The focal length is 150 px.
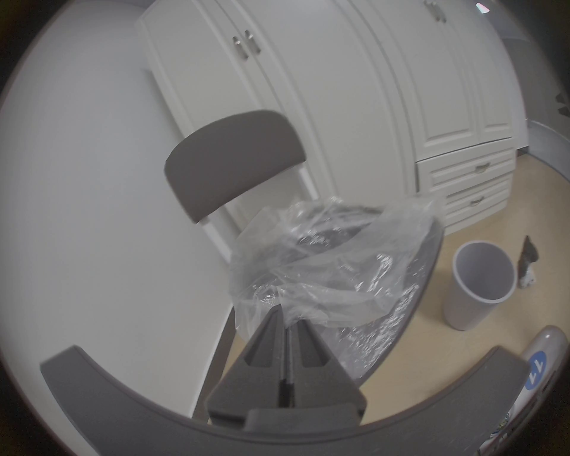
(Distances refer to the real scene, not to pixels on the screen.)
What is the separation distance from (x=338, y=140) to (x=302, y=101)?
17.5cm

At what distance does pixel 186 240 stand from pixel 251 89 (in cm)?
68.7

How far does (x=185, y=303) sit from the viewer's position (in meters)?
0.55

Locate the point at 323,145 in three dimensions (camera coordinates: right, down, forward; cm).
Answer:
(13.0, -28.3, 48.0)

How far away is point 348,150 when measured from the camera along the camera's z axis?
1.557ft

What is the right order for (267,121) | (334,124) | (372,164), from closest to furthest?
1. (267,121)
2. (334,124)
3. (372,164)

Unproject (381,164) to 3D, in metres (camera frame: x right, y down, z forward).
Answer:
(0.348, -0.233, 0.475)

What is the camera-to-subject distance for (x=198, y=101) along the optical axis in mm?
428

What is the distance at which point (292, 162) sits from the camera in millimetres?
447

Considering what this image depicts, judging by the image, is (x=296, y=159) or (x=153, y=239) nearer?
(x=296, y=159)

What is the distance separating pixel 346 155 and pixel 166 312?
88.6cm

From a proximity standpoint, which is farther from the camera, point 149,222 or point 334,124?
point 149,222

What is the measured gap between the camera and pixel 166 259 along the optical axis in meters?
0.54

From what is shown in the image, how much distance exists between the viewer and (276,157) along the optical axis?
1.362ft

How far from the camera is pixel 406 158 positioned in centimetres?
44.1

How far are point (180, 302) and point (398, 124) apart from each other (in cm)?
106.7

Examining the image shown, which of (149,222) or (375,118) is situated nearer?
(375,118)

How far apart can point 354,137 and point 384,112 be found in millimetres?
138

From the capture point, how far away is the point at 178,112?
45.3 centimetres

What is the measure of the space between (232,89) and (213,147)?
0.29 metres

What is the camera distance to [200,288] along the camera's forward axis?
2.124ft

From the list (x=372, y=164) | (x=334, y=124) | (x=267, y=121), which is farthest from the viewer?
(x=372, y=164)

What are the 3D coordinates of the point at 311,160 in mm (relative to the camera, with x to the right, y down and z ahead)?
(94, -240, 514)
